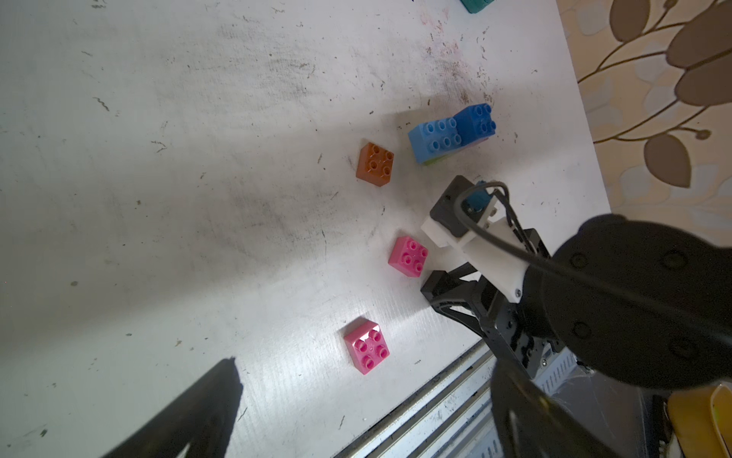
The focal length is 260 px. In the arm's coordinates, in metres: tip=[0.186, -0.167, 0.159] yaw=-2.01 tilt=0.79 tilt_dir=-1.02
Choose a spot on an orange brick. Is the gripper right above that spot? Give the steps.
Orange brick: pixel (374, 163)
Spot straight below the gripper: (283, 317)
Gap right in the picture ≈ 0.079 m
Gap up in the picture ≈ 0.139 m
Picture right, in the arm's axes = (cos(yaw), sin(yaw)) = (cos(-2.01), sin(-2.01)) = (-0.425, -0.905)
Picture up, in the arm's axes = (-sin(yaw), cos(yaw)) = (0.905, -0.425)
Move = gap right × picture right + gap up × picture up = 0.079 × (-0.425, -0.905) + 0.139 × (0.905, -0.425) = (0.092, -0.131) m
Target = tip + move = (0.186, -0.167) + (0.092, -0.131) = (0.278, -0.298) m
Length of the move = √(0.092² + (-0.131)²) = 0.160 m
Lined up (within 0.02 m)? 0.160 ≥ 0.02, so no
